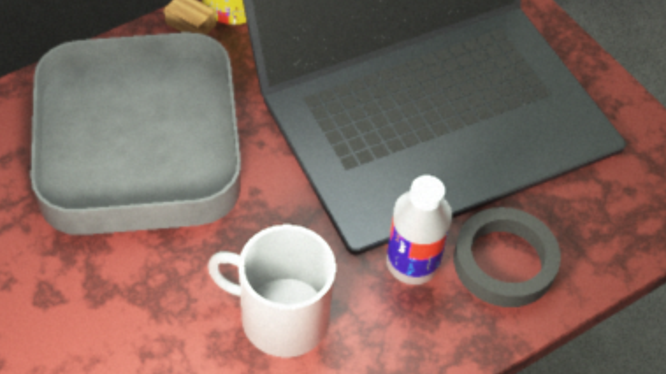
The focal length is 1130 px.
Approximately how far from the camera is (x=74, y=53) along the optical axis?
1.297 meters

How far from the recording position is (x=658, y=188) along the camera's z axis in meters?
1.262

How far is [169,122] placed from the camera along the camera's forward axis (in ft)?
4.192

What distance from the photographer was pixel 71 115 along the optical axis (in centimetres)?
127.7

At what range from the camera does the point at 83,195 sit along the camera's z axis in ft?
3.988

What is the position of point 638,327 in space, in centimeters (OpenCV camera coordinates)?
(55.7, 25.6, 211.9)

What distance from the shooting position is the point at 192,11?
1.343 meters

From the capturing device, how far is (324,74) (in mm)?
1315

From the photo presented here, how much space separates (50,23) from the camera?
5.686 feet

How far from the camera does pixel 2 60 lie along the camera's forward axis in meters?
1.732

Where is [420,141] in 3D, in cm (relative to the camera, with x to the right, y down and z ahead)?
(9.7, -5.1, 126.8)
